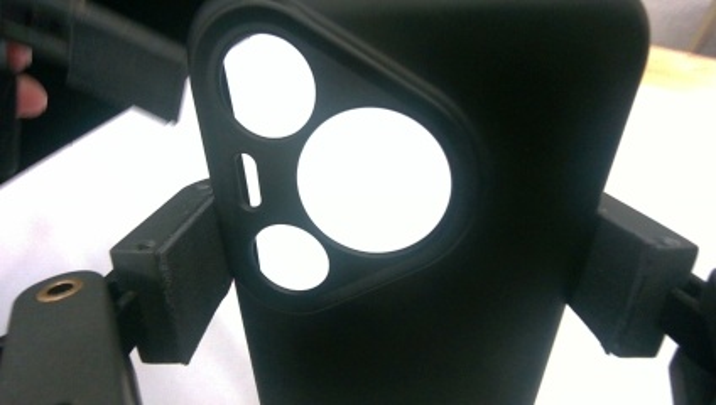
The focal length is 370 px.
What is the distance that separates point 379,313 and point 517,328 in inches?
1.26

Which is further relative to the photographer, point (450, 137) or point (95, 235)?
point (95, 235)

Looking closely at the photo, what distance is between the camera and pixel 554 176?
71mm

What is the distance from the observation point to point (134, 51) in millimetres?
122

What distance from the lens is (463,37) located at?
6.2 centimetres

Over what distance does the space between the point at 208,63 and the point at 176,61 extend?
0.063 m

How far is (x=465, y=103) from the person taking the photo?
6.6cm

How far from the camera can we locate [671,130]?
0.281 metres

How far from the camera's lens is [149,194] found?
33.4 cm

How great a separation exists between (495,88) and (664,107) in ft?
1.080

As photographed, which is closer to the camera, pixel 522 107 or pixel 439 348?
pixel 522 107

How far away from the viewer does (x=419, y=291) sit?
0.081m

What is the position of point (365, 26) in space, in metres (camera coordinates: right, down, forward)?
(0.001, -0.030, 0.062)

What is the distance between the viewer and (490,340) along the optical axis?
0.085 metres

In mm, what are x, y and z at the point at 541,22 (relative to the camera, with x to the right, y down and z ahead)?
(31, -30, 61)

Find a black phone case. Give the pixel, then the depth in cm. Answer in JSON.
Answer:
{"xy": [439, 253], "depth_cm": 7.7}

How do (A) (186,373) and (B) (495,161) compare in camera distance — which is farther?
(A) (186,373)
